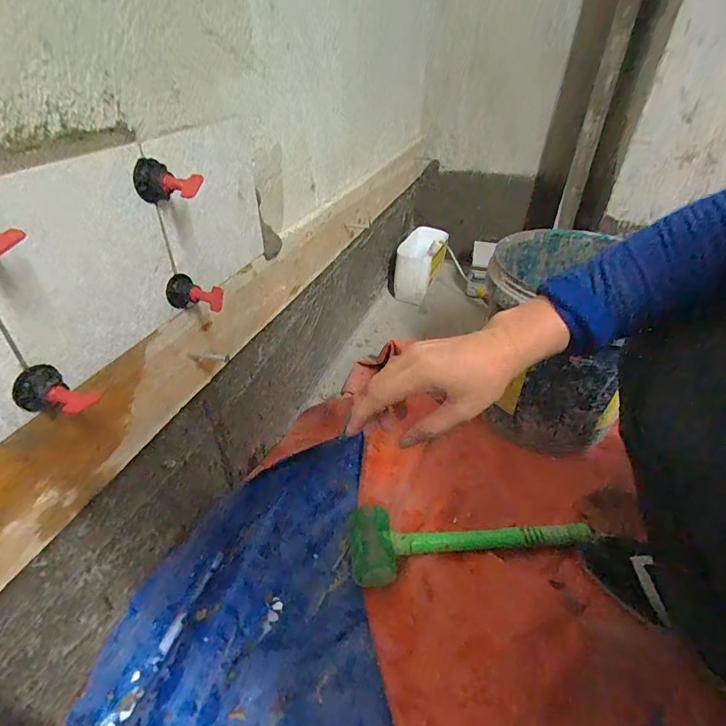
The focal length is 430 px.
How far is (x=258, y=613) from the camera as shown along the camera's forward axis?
55.9 cm

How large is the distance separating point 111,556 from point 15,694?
119mm

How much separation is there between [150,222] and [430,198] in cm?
125.0

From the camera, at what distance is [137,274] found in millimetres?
365

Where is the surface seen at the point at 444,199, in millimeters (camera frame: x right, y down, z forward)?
(286, -575, 1502)

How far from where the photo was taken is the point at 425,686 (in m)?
0.488

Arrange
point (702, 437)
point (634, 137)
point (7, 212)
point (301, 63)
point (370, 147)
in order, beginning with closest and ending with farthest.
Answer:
point (7, 212)
point (702, 437)
point (301, 63)
point (634, 137)
point (370, 147)

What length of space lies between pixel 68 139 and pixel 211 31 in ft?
0.661

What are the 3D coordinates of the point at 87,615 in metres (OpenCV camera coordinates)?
(-0.273, 0.250, 0.423)

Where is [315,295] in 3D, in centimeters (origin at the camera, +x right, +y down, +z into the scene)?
(-8.9, -12.6, 80.2)

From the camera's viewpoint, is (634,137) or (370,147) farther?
(370,147)

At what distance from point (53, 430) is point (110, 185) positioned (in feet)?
0.617

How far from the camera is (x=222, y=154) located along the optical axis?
44.1cm

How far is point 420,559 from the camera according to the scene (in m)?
0.615

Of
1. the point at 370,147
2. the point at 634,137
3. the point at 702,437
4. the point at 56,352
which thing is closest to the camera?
the point at 56,352

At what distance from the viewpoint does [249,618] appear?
0.552 m

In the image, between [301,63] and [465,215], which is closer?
[301,63]

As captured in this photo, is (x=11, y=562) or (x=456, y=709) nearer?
(x=11, y=562)

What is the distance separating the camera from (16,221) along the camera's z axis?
0.865 feet

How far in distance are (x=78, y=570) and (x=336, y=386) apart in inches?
24.12

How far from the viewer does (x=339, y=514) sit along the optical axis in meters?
0.670

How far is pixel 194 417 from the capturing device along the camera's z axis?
51.5 centimetres

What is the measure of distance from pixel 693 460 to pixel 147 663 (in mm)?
660
